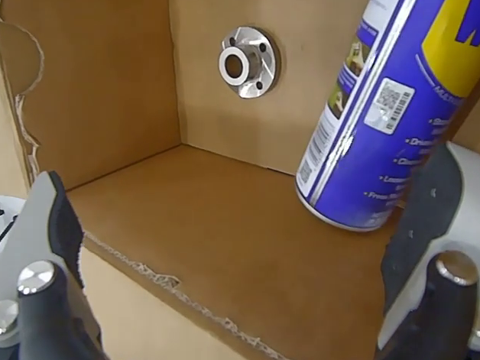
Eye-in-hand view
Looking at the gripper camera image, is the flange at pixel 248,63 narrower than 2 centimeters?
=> No.
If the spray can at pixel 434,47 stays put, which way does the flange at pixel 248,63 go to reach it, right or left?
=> Right.
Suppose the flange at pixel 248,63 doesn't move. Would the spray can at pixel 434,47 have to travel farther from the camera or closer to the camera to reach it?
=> Farther.
